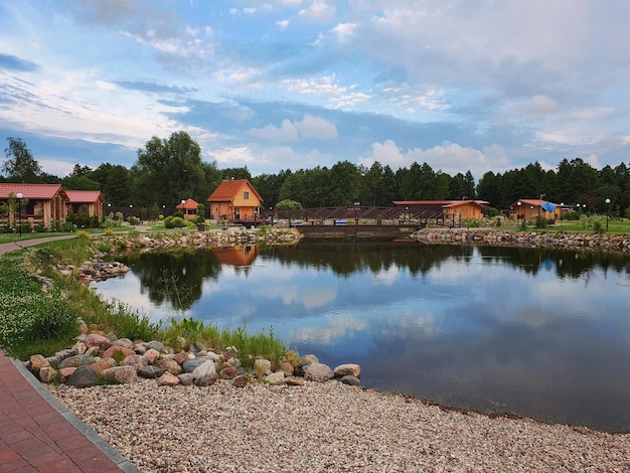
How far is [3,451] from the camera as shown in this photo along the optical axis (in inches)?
142

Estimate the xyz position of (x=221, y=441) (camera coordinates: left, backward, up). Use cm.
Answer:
(86, -430, -189)

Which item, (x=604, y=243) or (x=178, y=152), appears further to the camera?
(x=178, y=152)

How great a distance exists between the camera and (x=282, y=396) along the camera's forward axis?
6.07 meters

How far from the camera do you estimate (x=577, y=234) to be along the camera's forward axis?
3450cm

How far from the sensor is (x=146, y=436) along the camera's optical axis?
4.15 metres

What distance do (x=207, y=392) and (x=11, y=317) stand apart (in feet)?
11.5

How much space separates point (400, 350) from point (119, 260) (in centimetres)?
1765

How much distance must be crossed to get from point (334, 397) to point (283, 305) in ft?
23.6

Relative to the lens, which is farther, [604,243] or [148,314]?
[604,243]

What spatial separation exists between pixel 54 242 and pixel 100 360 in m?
16.6

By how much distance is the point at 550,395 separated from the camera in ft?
23.7

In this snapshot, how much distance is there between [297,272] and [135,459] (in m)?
16.3

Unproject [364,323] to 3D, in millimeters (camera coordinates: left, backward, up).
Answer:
(-1228, -11469, -2145)

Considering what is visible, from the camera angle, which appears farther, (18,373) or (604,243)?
(604,243)

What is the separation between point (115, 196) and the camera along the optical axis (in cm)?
6450

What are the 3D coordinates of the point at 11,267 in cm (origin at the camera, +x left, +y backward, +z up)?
(759, -1165, -77)

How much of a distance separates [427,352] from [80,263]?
15027 millimetres

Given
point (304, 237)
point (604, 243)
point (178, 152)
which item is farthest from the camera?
point (178, 152)

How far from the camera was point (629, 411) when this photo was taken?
6703 millimetres

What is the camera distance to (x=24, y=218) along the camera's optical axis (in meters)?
26.9

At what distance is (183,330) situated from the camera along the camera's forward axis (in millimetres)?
8859

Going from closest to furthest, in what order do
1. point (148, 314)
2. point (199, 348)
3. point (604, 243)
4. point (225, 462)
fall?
1. point (225, 462)
2. point (199, 348)
3. point (148, 314)
4. point (604, 243)
